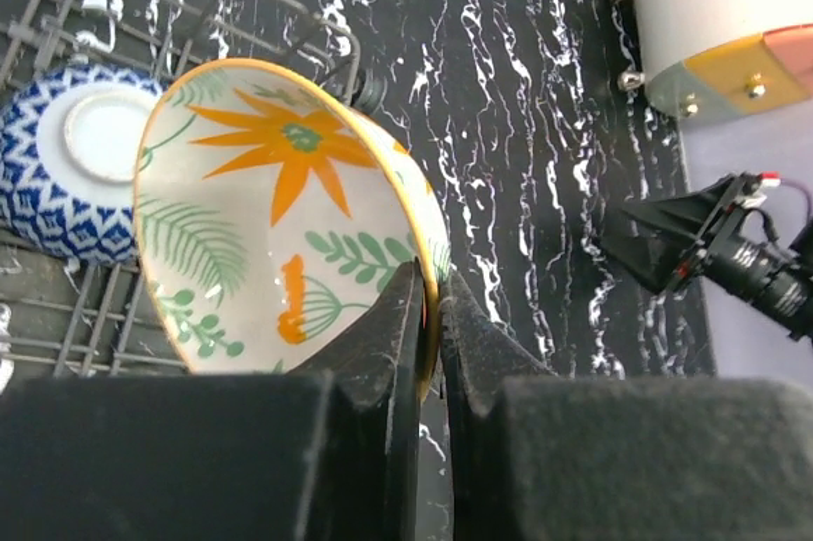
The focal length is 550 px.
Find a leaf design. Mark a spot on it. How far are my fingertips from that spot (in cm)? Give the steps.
Where the fingertips would meet: at (431, 278), depth: about 14.9 cm
Leaf design: at (182, 233), depth: about 19.0 cm
Forward = object depth - fingertip depth = 19.0 - 14.9 = 4.1 cm
Right of the fingertips: about -8.7 cm
Down from the fingertips: about -1.0 cm
Total distance = sqrt(forward^2 + right^2 + down^2) = sqrt(4.1^2 + (-8.7)^2 + (-1.0)^2) = 9.7 cm
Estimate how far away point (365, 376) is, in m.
0.078
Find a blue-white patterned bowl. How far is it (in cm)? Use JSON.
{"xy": [73, 126], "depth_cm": 26.6}
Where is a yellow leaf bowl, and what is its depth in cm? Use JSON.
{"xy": [282, 208], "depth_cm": 19.2}
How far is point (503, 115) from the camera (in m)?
0.557
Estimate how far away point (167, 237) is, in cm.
18.9
